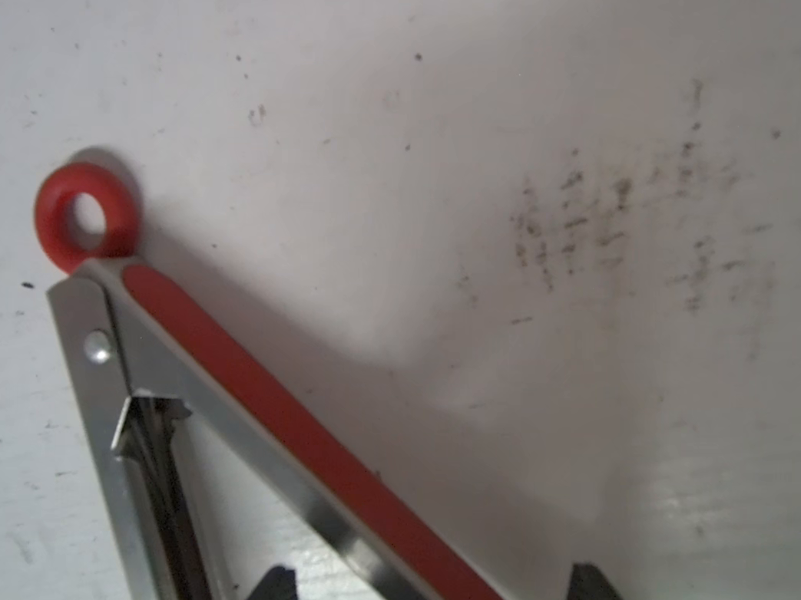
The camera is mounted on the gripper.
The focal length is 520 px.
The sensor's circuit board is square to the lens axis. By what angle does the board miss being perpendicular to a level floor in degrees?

74°.

